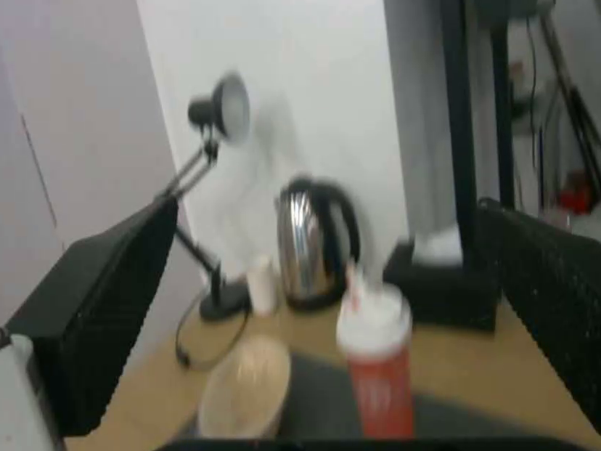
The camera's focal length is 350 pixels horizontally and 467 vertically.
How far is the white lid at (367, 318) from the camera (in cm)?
40.8
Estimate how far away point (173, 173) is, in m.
1.29
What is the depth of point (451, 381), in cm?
58.4
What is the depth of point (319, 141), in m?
0.89
